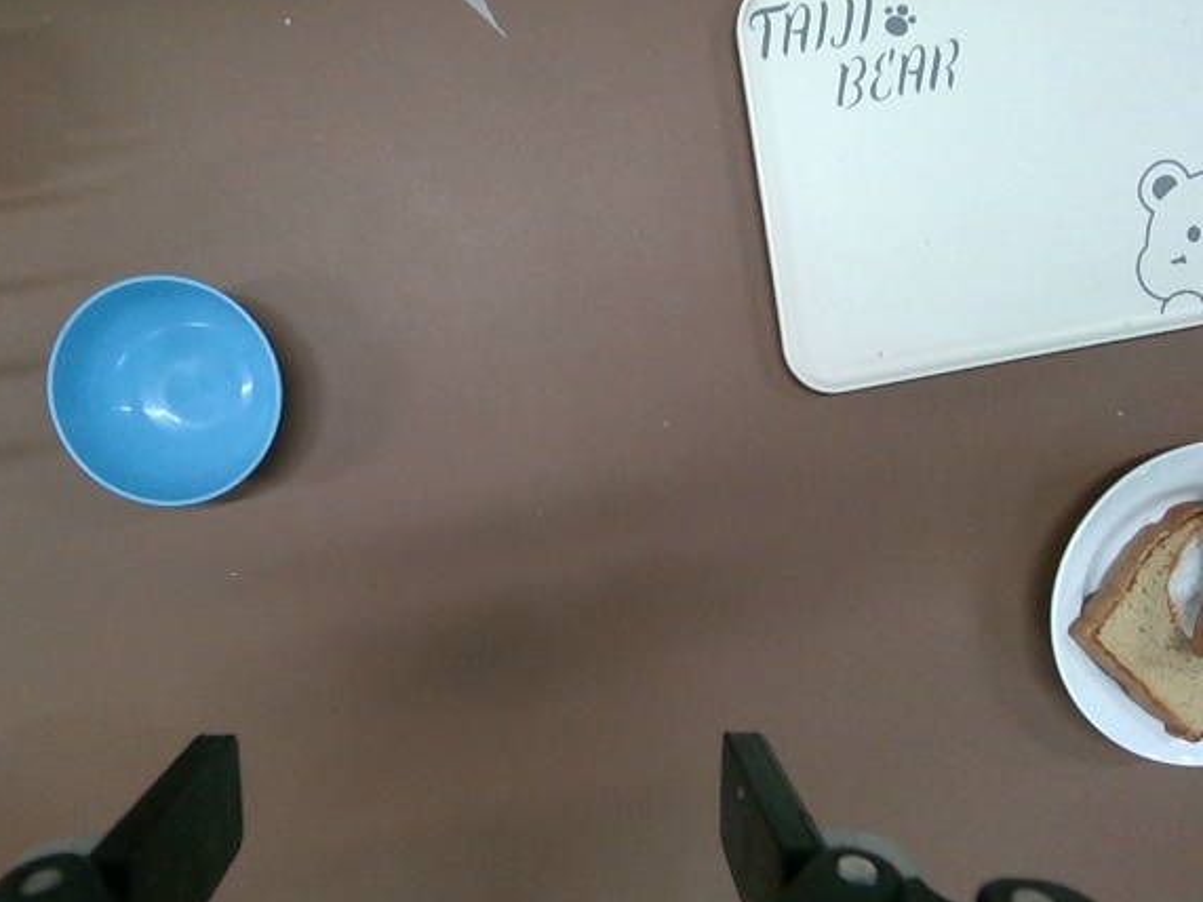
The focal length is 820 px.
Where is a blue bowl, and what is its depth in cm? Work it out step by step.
Position in the image: (161, 374)
Endpoints: (49, 390), (281, 390)
Apparent size = 281 - 49 = 232 px
Physical size ≈ 13.0 cm
Depth = focal length × physical size / apparent size = 820 × 13.0 / 232 = 45.9 cm
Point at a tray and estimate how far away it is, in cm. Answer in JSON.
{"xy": [976, 131], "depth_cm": 52.0}
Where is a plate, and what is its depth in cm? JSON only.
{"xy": [1168, 479], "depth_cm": 52.8}
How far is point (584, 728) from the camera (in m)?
0.553
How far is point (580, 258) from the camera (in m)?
0.521
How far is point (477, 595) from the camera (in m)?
0.541
